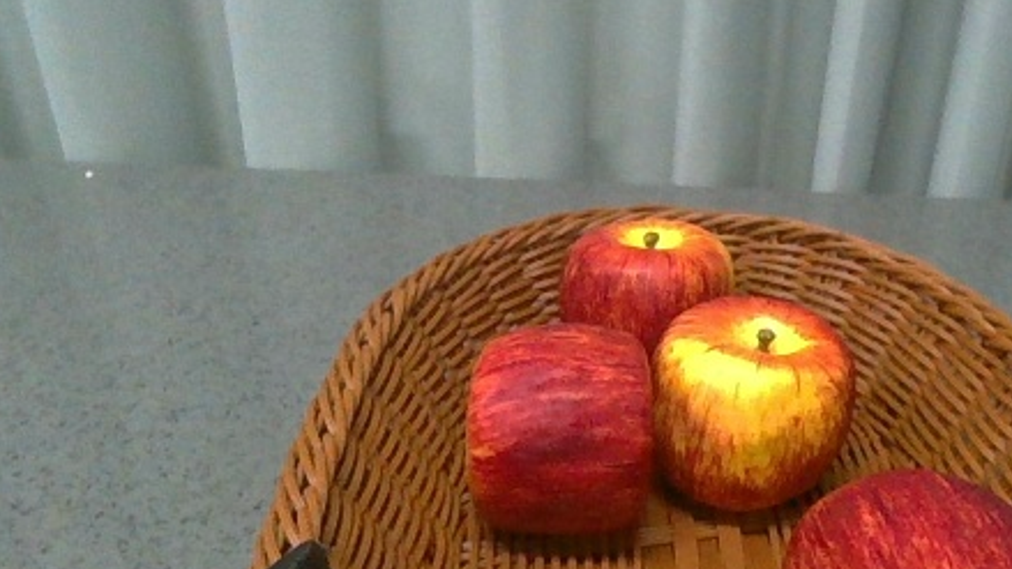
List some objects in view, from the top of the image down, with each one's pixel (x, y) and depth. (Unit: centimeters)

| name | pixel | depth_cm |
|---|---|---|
| red apple | [635, 277] | 34.4 |
| red apple | [754, 395] | 28.7 |
| red apple | [559, 418] | 27.0 |

